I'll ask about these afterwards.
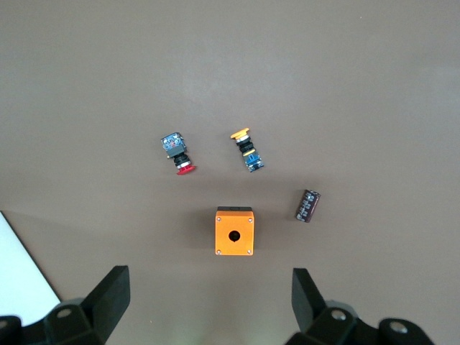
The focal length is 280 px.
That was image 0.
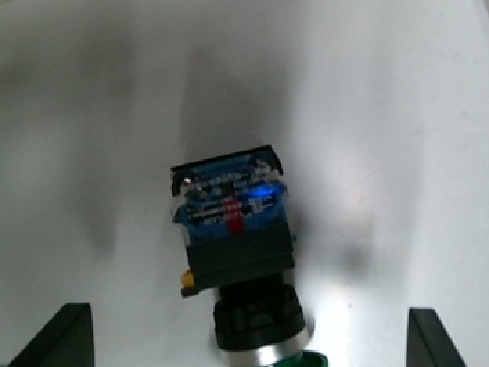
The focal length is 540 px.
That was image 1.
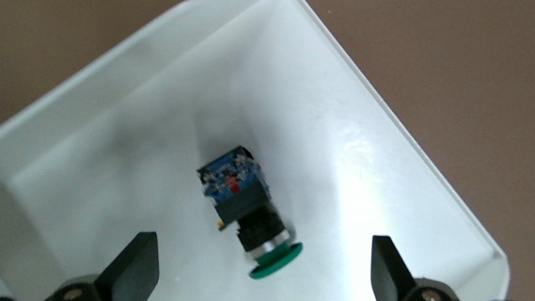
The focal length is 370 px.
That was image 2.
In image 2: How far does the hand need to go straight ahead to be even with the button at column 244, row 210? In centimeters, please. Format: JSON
{"value_cm": 6.2}

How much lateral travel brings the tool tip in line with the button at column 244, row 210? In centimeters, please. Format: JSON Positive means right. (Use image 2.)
{"right_cm": -1.8}

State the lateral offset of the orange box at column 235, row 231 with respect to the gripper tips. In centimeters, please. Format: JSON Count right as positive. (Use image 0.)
{"right_cm": 2.1}

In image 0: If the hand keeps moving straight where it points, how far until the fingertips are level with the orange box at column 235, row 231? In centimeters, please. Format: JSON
{"value_cm": 36.4}

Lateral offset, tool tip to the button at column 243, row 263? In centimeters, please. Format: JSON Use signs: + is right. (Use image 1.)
{"right_cm": -0.4}

